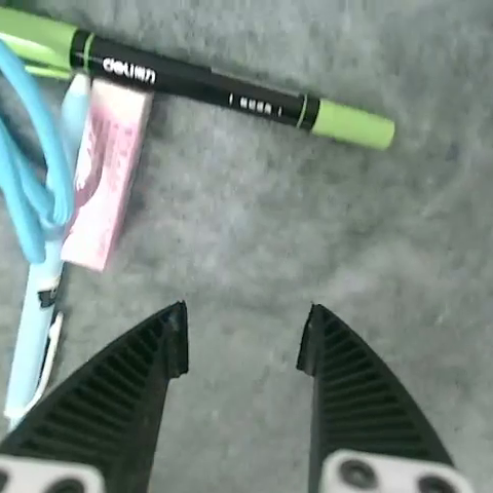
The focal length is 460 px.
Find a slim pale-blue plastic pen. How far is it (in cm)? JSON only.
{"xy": [36, 329], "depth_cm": 19.1}
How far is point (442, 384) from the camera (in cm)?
20.4
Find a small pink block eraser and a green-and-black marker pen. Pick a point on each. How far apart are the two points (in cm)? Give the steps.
Small pink block eraser: at (105, 169), depth: about 16.2 cm
Green-and-black marker pen: at (200, 83), depth: about 15.4 cm
Difference across the image: about 4.3 cm
Depth difference = 16.2 - 15.4 = 0.8 cm
Straight-line distance = sqrt(difference across the image^2 + depth difference^2) = sqrt(4.3^2 + 0.8^2) = 4.4 cm
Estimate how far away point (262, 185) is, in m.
0.173
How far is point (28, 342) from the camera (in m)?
0.193
